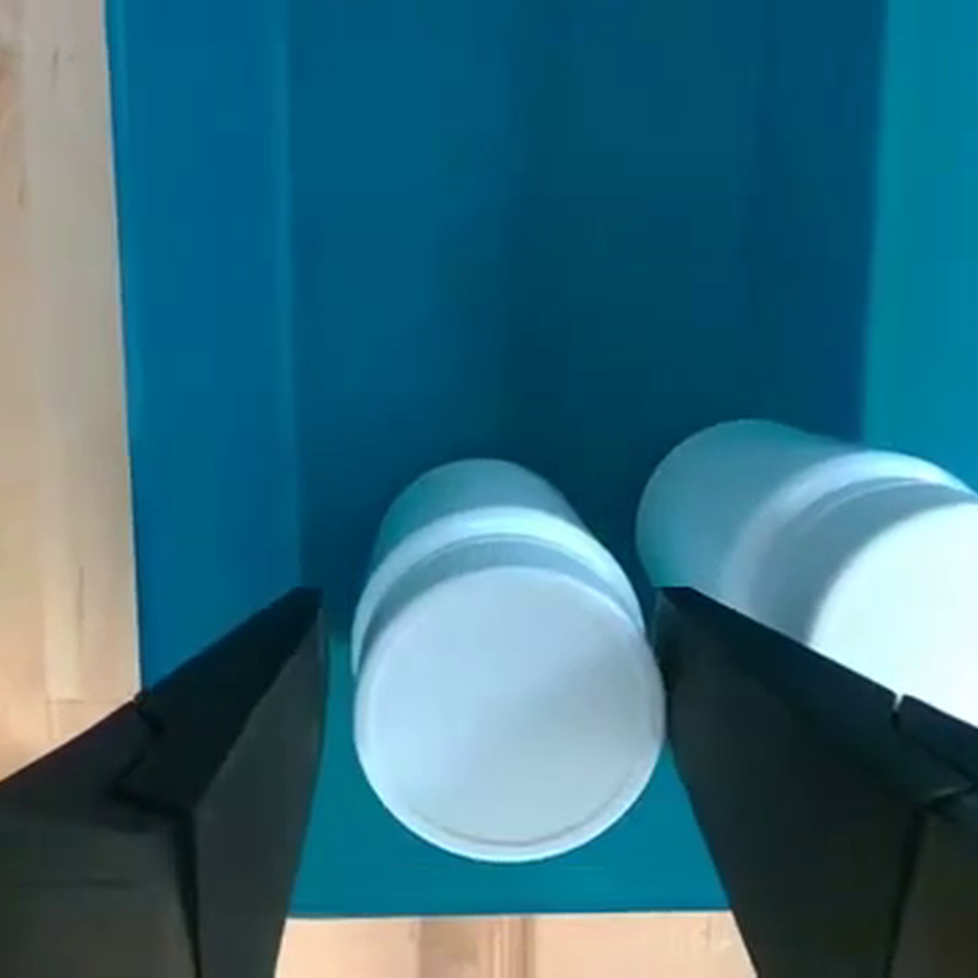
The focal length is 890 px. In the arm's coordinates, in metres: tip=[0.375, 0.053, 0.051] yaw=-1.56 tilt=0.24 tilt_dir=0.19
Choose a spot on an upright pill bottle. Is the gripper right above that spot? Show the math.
Upright pill bottle: pixel (501, 653)
Going straight down, the gripper lands at: (512, 637)
Offset right in the image ≈ -0.002 m
Offset up in the image ≈ 0.002 m
Image right, in the arm's axes = (cos(yaw), sin(yaw)) = (cos(-1.56), sin(-1.56)) = (0.011, -1.000)
Image up, in the arm's axes = (-sin(yaw), cos(yaw)) = (1.000, 0.011)
Move = offset right * image right + offset up * image up = -0.002 * (0.011, -1.000) + 0.002 * (1.000, 0.011) = (0.002, 0.002) m
Target = tip + move = (0.375, 0.053) + (0.002, 0.002) = (0.377, 0.055) m
Distance to move = sqrt(0.002^2 + 0.002^2) = 0.003 m
Lined up (within 0.02 m)? 0.003 < 0.02, so yes
